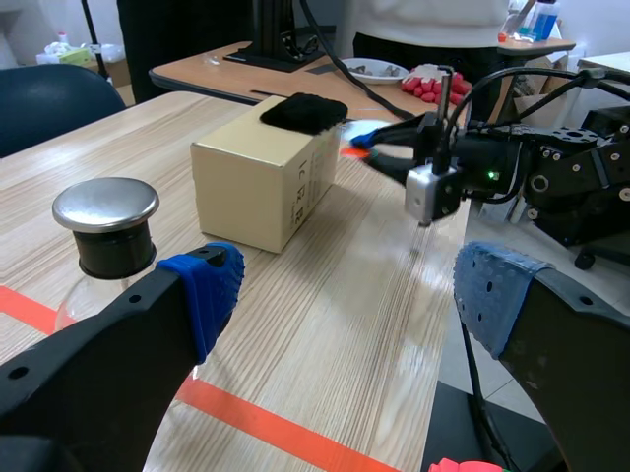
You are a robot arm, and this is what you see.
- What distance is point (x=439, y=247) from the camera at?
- Point (x=439, y=247) lies at roughly 17.3 in from the camera.
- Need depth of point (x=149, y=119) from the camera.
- The range from the camera to point (x=149, y=119) is 25.1 in.
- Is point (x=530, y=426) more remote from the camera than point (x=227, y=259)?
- yes
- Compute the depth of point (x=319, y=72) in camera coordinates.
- Point (x=319, y=72) appears at a camera distance of 37.4 in.
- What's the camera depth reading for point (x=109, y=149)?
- Looking through the camera, point (x=109, y=149) is about 21.4 in away.
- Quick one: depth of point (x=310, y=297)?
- Measured from the camera, point (x=310, y=297) is 14.3 in away.
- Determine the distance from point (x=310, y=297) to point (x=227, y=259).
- Between point (x=310, y=297) and point (x=227, y=259), the distance is 9.9 in.
